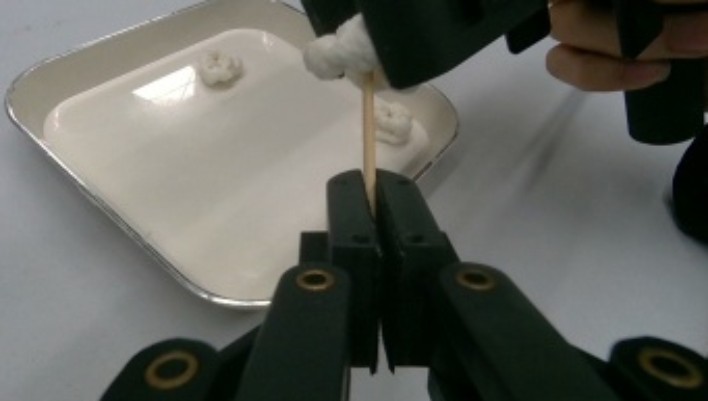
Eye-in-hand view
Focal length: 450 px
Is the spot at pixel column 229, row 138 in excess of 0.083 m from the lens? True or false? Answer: True
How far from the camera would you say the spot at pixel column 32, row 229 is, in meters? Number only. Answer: 0.149
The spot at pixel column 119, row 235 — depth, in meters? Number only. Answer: 0.155
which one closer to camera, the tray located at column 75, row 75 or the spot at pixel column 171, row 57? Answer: tray located at column 75, row 75
